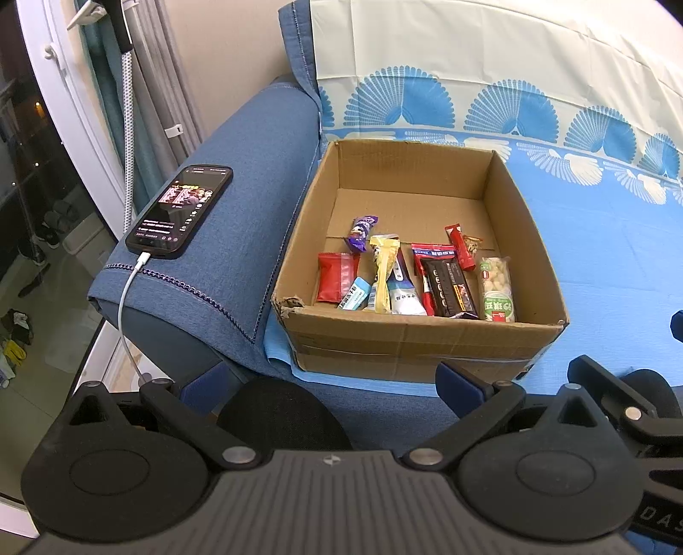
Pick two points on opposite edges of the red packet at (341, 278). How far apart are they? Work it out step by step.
True size: about 4.5 cm
Edges: (319, 277), (354, 279)
Apparent size = sqrt((354 - 319)^2 + (279 - 277)^2) = 35 px
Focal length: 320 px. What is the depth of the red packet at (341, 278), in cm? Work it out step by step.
Distance from the camera = focal length * true size / apparent size = 320 * 4.5 / 35 = 41.1 cm
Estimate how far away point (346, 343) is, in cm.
30.1
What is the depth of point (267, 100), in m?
0.60
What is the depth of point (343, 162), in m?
0.52
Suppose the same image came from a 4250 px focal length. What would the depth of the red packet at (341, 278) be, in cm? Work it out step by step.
Distance from the camera = focal length * true size / apparent size = 4250 * 4.5 / 35 = 546.4 cm
